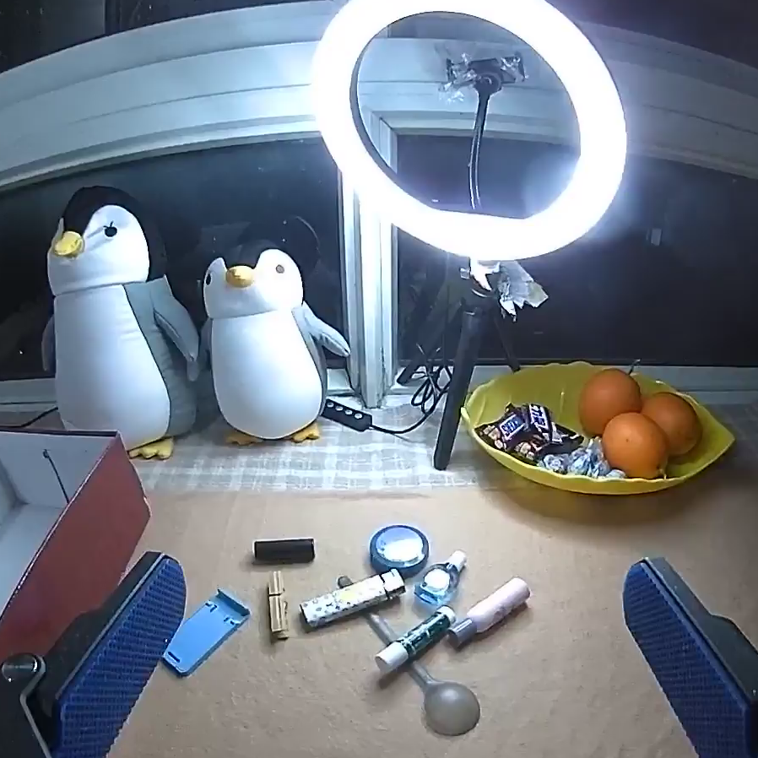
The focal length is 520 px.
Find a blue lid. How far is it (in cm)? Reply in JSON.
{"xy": [397, 546], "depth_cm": 43.0}
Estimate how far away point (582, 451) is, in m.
0.524
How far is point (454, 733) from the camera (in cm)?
29.8
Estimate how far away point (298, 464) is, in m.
0.542
